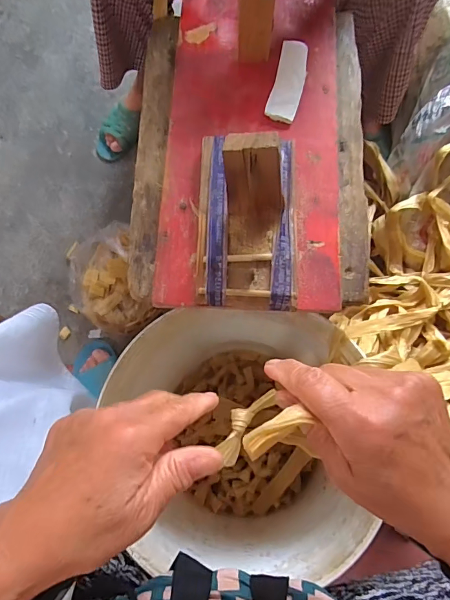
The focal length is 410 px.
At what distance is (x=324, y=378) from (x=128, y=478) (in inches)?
4.87

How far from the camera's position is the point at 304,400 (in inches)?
9.23

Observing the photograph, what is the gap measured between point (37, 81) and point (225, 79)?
78.3cm

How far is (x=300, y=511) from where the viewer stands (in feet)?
2.00

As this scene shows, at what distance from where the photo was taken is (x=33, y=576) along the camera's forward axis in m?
0.21

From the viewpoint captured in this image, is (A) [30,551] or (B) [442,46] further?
(B) [442,46]

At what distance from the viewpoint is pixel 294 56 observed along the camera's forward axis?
0.42 m

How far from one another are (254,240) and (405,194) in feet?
1.77

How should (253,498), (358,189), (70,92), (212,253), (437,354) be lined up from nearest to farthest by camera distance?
(212,253) < (358,189) < (253,498) < (437,354) < (70,92)

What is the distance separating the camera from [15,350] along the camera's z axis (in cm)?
49.1

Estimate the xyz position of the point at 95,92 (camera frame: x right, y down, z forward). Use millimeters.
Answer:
(-302, -485, 956)

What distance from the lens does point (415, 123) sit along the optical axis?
749mm

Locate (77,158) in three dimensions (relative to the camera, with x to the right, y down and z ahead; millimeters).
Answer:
(-329, -316, 918)

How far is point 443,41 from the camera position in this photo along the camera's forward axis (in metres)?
0.73

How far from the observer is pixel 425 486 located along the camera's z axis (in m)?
0.22

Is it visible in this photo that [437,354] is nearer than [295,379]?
No

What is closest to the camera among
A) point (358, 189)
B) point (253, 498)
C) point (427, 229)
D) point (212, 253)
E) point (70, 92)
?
point (212, 253)

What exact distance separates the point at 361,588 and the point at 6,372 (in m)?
0.45

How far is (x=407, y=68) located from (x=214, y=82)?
1.230 feet

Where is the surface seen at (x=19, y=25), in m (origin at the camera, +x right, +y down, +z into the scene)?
(-0.516, -0.688, 1.027)

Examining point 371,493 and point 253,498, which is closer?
point 371,493

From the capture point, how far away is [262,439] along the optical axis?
0.22m

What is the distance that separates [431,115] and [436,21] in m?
0.17
